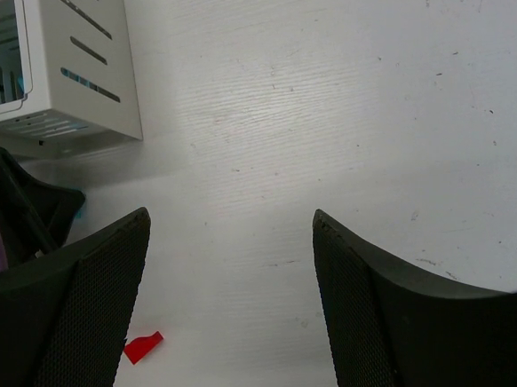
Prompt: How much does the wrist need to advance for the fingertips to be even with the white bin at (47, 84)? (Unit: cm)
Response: 11.2

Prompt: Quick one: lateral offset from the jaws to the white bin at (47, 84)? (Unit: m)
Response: 0.126 left

